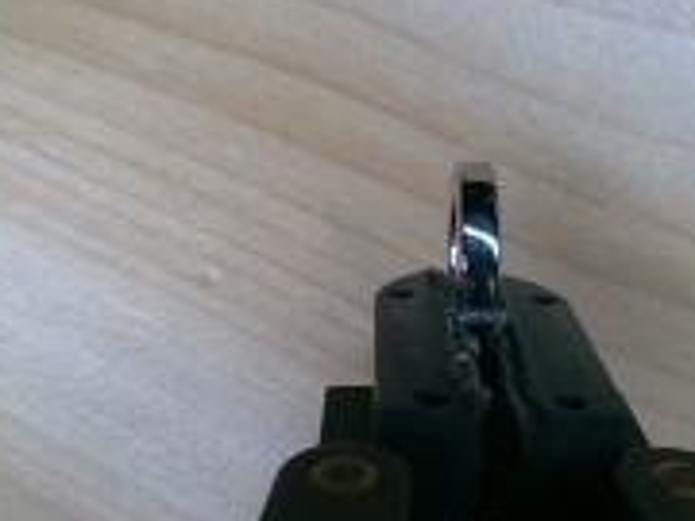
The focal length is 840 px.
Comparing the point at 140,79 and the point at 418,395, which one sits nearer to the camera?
the point at 418,395

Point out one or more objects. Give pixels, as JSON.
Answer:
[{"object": "small metal ring", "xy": [476, 229]}]

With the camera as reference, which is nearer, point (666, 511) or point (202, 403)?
point (666, 511)

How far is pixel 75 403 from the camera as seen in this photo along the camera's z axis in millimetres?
136

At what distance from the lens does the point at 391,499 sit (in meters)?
0.069

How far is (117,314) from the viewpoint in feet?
0.443

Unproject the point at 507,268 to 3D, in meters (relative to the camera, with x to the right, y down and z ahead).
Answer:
(0.025, 0.001, 0.130)

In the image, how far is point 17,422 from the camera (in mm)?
137

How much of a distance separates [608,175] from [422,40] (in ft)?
0.115

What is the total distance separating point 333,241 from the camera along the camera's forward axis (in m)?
0.132

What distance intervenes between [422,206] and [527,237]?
1.7cm

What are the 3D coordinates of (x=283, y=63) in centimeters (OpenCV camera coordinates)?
(-0.9, -3.0, 13.1)

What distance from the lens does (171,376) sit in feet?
0.443

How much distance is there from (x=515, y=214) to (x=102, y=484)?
0.079 metres

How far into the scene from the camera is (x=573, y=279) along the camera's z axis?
0.129 m

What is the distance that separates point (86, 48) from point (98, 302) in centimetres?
3.9

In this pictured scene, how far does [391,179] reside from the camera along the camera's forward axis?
0.131 metres
